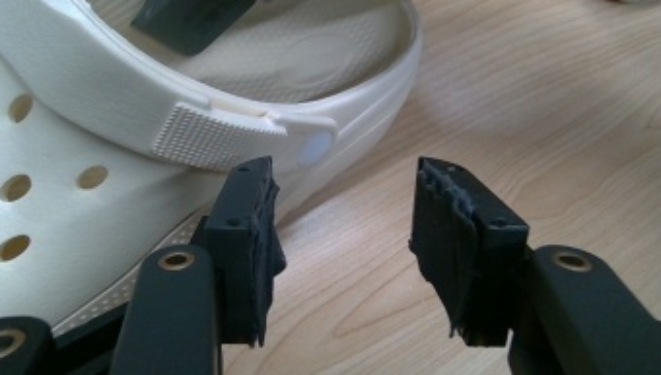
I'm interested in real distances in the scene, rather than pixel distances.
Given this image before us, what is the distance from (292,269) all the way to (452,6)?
0.201m

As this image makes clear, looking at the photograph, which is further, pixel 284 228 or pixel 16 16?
pixel 284 228

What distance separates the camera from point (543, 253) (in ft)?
0.242

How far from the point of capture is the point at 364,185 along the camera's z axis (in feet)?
0.686

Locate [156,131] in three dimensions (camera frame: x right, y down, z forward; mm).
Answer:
(-44, -14, 105)

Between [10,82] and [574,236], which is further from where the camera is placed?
[574,236]

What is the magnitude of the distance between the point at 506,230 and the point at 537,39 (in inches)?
9.94

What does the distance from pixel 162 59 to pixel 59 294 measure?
94 millimetres

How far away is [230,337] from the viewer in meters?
0.078

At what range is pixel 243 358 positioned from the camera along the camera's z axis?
16.6 centimetres

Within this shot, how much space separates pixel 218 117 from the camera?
10.8 cm

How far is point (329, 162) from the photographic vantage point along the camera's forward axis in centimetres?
16.7

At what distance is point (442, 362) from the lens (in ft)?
0.604

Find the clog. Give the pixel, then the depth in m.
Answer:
(37, 175), 0.107 m

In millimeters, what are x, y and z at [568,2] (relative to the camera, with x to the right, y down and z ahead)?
(166, -129, 303)

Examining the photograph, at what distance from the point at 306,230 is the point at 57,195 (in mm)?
107

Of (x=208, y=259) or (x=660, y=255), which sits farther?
(x=660, y=255)

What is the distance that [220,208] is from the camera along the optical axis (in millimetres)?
78
